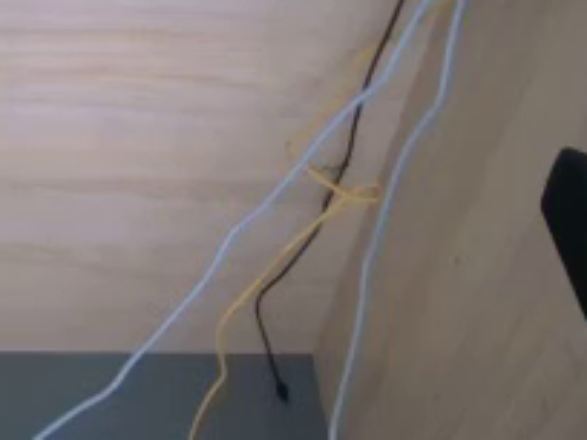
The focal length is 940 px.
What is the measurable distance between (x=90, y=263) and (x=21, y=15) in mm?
341

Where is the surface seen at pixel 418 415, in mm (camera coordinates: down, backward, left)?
(188, -960, -116)

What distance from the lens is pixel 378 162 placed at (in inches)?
40.37

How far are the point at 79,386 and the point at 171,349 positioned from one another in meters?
0.13

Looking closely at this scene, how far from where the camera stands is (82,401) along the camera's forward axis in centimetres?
116.0

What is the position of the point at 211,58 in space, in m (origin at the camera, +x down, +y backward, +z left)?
(-0.152, -0.919, 0.078)

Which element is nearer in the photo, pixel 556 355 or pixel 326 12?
pixel 556 355

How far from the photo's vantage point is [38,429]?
1.13 m

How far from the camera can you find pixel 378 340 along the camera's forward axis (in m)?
1.06

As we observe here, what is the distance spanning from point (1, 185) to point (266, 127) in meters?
0.28

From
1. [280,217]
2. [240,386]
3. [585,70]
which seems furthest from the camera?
[240,386]

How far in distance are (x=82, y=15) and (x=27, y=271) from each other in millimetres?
357

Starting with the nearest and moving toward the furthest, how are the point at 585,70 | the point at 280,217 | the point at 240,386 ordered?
the point at 585,70
the point at 280,217
the point at 240,386

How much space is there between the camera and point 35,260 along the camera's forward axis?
42.43 inches

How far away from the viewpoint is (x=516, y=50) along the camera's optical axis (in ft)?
2.60

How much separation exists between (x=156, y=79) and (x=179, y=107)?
0.04 m

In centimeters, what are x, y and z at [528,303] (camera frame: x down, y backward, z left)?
(6.4, -77.8, -17.4)

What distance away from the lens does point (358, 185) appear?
104.2cm

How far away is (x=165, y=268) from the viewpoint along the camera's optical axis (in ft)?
3.69

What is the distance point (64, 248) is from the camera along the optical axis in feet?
3.52

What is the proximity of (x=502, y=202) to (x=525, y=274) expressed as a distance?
6.6 cm

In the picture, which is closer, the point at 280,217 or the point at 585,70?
the point at 585,70
